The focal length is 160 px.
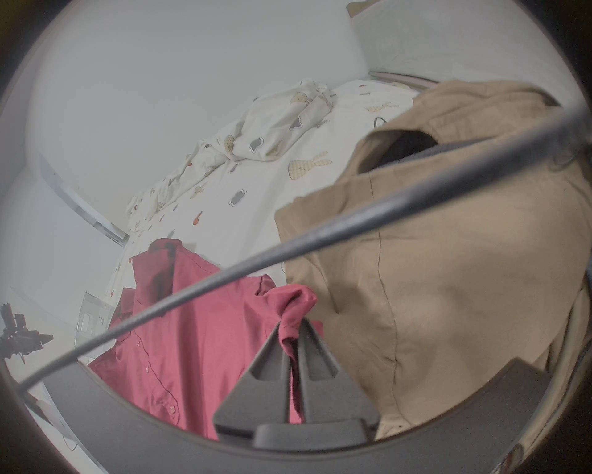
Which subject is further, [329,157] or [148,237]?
[148,237]

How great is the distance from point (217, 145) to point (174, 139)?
0.614 m

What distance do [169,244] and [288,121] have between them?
14.93 inches

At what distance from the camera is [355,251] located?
106 millimetres

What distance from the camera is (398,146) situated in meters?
0.103

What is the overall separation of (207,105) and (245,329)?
3.436 ft

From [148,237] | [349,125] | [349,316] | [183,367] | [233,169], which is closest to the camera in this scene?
[349,316]

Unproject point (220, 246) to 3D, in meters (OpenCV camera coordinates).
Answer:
(-0.125, 0.014, 0.253)

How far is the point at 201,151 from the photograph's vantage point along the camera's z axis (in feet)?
1.926

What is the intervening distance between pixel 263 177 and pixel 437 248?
12.39 inches

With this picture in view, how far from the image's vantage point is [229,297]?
0.169m

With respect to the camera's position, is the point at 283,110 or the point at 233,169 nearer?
the point at 283,110

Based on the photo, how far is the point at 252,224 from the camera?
9.57 inches

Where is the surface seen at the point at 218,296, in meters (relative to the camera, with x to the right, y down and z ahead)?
(-0.094, 0.072, 0.178)

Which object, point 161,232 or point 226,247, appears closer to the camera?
point 226,247

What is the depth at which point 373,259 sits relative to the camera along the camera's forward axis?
0.094 m

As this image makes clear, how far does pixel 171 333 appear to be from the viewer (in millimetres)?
163

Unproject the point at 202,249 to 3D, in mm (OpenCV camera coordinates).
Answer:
(-176, 22, 278)

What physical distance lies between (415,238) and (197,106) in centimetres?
110.0

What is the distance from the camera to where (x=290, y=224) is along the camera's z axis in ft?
0.412

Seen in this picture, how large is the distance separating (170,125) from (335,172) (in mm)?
1110

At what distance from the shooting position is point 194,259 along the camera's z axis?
239mm

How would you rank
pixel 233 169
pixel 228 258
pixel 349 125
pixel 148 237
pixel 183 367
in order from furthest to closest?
pixel 148 237, pixel 233 169, pixel 349 125, pixel 228 258, pixel 183 367
